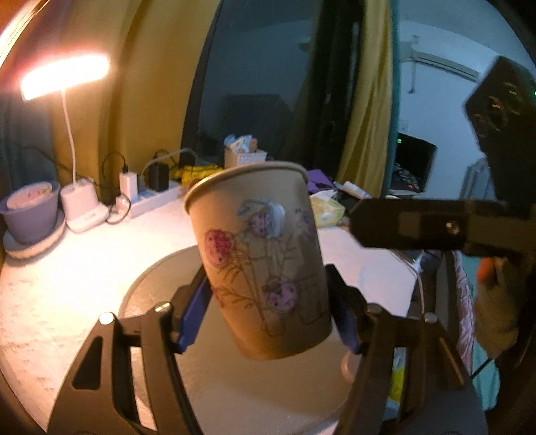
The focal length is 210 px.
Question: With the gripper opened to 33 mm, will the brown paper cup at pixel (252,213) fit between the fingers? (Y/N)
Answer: N

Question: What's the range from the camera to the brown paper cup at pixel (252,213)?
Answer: 84 mm

